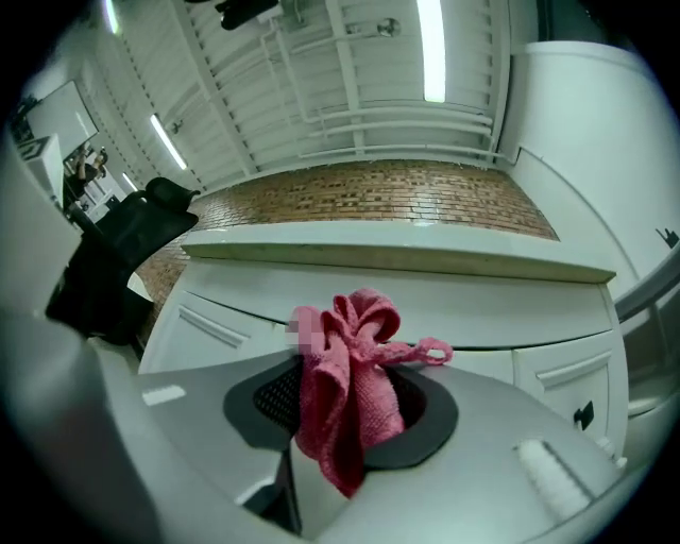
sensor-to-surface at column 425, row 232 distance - 0.182 metres.
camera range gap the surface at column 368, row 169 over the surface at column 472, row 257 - 1.272 metres.
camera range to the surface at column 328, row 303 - 0.198 metres.
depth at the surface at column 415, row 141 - 1.501 metres.
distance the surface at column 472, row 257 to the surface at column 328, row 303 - 0.184 metres.
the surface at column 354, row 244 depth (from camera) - 0.191 metres.
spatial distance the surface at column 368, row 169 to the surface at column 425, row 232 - 1.569 metres.
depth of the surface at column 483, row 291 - 0.162 metres.
